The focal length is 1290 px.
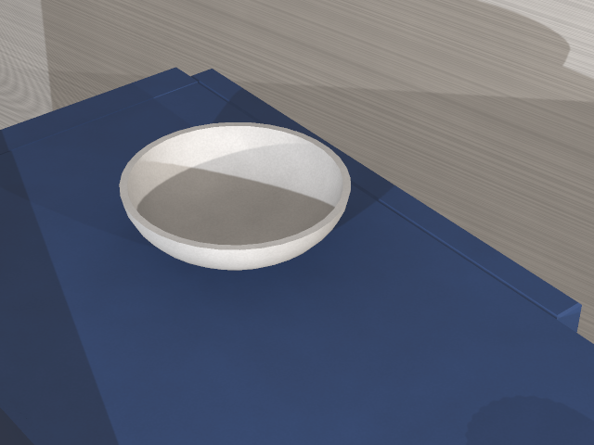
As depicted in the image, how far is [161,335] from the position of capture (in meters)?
0.46

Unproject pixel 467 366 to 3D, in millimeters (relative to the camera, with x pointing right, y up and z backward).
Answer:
(60, -50, -452)

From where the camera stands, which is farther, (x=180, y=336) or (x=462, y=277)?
(x=462, y=277)

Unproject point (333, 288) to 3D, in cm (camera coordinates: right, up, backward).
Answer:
(1.4, -2.5, -48.7)

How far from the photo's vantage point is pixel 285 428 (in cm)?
42.6

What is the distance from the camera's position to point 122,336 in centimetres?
46.2

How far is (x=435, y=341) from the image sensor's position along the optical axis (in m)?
0.46

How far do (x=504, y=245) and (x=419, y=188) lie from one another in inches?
2.84

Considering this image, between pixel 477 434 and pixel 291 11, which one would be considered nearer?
pixel 477 434

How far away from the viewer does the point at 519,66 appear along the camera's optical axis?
80.0 centimetres

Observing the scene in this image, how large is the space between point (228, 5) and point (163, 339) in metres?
0.52

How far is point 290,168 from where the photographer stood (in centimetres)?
53.2

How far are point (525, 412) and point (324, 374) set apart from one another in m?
0.07

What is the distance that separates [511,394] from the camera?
17.36 inches

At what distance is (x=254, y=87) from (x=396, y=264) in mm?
483

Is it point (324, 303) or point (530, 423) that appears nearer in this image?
point (530, 423)

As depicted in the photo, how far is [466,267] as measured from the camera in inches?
19.65
